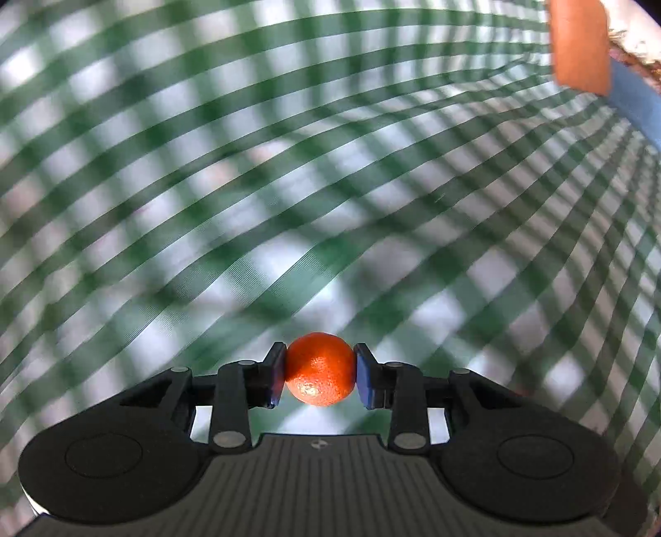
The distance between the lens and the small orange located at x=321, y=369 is 13.0 cm.
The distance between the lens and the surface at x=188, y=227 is 24.3 cm.
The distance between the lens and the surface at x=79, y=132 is 19.3 cm.
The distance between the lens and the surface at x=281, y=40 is 24.6 cm.
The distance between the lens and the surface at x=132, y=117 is 21.9 cm.
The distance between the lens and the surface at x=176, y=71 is 21.4 cm.
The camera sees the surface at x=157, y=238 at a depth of 23.7 cm.
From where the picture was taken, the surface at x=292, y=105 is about 30.7 cm away.
